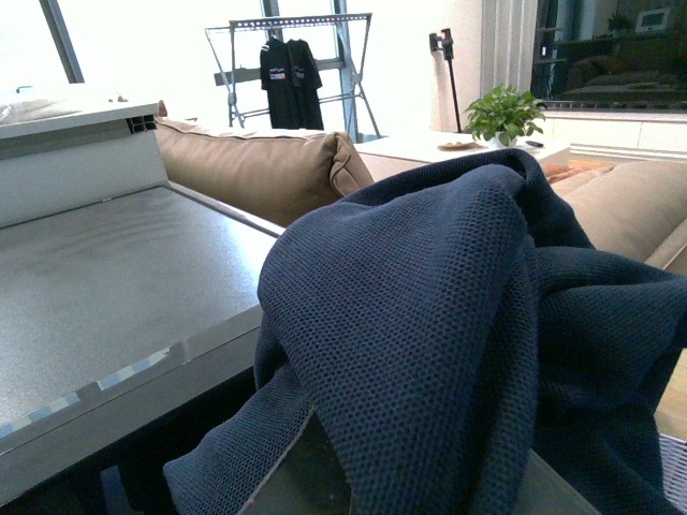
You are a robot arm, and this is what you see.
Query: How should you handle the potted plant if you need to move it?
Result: Hold it by the pot and keep it upright so the leaves aren't damaged and the soil doesn't spill.
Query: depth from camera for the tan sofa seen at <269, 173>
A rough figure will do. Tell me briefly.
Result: In camera coordinates, the tan sofa seen at <269, 173> has a depth of 686 mm.
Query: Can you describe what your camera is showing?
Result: A dark blue cloth is bunched up close to the camera, with a bright living room behind it that has tan cushioned seating, a leafy potted plant and dark clothing hanging on a rack by the windows.
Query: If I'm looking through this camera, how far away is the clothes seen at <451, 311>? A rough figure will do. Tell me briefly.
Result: From where the picture was taken, the clothes seen at <451, 311> is about 63 mm away.
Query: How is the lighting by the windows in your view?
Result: Very bright and overexposed.
